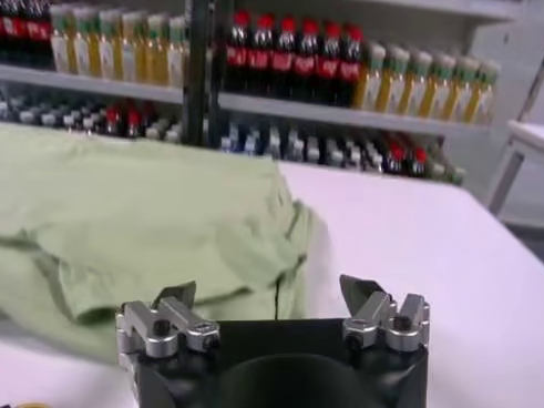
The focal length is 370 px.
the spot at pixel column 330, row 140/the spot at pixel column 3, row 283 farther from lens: the spot at pixel column 330, row 140
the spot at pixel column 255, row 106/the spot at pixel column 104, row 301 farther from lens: the spot at pixel column 255, row 106
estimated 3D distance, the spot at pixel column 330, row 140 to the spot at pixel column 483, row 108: 49.4 cm
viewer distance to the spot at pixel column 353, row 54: 113.1 cm
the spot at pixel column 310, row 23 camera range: 114.4 cm
